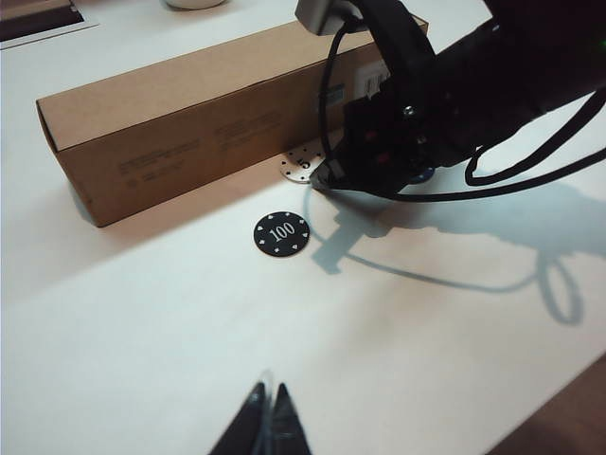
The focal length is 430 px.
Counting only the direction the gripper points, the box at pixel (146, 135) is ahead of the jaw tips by 0.201 m.
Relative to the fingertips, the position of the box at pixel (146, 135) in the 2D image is higher.
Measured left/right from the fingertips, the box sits 0.097 m to the left.
